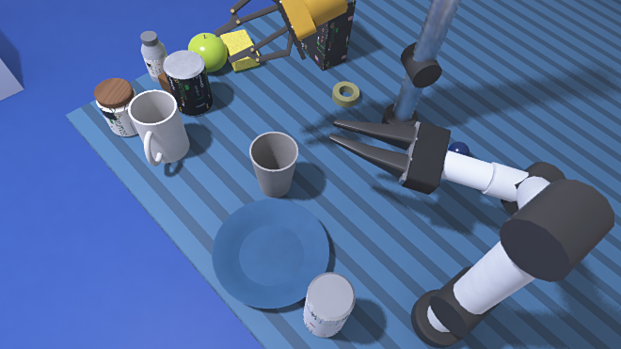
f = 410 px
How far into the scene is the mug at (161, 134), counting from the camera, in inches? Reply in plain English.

The mug at (161, 134) is at a depth of 27.7 in.

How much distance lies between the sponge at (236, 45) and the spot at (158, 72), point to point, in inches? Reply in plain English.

The direct distance between the sponge at (236, 45) and the spot at (158, 72) works out to 6.9 in.

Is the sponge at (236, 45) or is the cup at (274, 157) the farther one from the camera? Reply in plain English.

Between the sponge at (236, 45) and the cup at (274, 157), the object deeper in the scene is the sponge.

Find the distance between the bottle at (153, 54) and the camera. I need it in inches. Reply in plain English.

The distance between the lens and the bottle at (153, 54) is 32.2 in.

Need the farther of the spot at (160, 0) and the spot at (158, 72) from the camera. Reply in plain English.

Of the spot at (160, 0) and the spot at (158, 72), the camera is farther from the spot at (160, 0).

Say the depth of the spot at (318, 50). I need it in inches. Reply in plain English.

The distance between the camera and the spot at (318, 50) comes out to 35.5 in.

